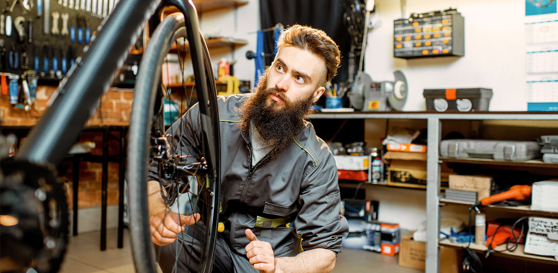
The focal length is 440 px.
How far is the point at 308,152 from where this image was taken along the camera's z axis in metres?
1.48

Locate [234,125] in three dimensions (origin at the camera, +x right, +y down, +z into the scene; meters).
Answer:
(-0.15, -0.04, 1.52)

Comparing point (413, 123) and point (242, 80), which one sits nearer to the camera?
point (413, 123)

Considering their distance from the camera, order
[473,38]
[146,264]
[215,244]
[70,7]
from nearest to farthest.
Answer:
[146,264]
[215,244]
[473,38]
[70,7]

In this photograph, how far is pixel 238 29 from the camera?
415 cm

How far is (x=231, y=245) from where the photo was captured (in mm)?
1477

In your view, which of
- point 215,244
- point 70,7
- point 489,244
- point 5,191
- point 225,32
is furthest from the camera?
point 225,32

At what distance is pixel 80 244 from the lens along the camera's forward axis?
3201 mm

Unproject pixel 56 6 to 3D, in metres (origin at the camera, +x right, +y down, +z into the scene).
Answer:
(-1.75, -1.02, 3.45)

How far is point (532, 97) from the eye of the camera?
8.77ft

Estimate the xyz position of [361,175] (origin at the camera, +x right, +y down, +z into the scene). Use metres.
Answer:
(0.56, 0.27, 2.99)

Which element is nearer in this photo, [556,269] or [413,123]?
[556,269]

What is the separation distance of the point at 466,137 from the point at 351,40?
1054 mm

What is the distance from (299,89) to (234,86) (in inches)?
90.9

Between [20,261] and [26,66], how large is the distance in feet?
10.7

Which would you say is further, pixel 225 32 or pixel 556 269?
pixel 225 32

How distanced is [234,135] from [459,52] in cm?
197

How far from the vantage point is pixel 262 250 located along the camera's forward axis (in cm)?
111

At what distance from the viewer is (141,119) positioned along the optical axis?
64 cm

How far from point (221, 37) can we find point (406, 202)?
211 centimetres

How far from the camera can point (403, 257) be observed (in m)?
2.79

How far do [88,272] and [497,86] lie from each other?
110 inches

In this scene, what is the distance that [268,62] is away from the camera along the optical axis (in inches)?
145
